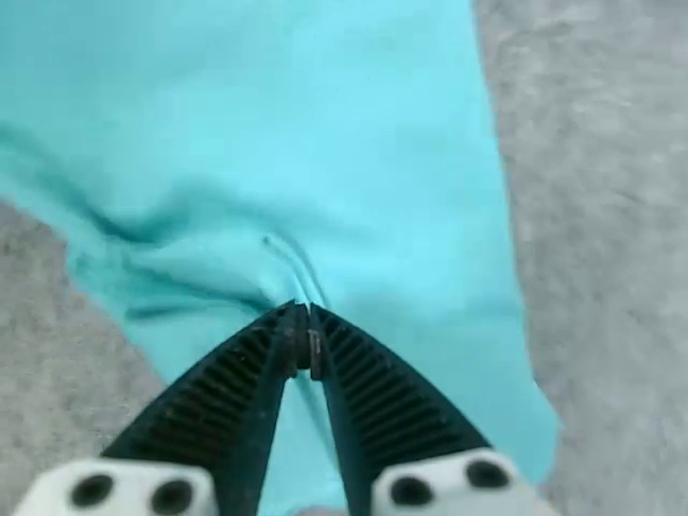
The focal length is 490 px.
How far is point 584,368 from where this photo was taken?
19.2 cm

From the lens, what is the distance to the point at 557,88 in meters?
0.144

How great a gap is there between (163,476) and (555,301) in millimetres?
148

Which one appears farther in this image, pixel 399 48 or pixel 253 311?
pixel 253 311

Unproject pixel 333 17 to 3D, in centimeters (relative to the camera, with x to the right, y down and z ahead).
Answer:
(-0.1, -6.5, 13.6)

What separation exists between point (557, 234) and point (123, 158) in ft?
0.465

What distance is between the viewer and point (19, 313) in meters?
0.181

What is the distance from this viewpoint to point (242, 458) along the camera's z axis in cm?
8.5

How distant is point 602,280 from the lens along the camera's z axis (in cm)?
17.4

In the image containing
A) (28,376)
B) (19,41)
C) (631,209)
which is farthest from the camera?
(28,376)

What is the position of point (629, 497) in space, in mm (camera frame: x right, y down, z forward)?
(136, 115, 228)

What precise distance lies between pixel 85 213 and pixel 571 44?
0.152 m

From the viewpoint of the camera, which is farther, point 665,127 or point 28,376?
point 28,376

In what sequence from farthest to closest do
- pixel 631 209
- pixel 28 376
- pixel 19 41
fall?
pixel 28 376
pixel 631 209
pixel 19 41

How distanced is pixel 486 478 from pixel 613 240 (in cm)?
12.1

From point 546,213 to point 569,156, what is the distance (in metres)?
0.020

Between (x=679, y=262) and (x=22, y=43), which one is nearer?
(x=22, y=43)

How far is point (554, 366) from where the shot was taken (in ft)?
0.628

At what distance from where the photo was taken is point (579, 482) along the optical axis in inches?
8.75

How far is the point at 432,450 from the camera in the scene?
84mm

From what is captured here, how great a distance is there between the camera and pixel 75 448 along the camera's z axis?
0.697ft

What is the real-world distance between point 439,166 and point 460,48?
3.4 cm

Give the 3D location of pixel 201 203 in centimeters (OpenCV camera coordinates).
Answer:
(-4.2, -1.5, 15.0)
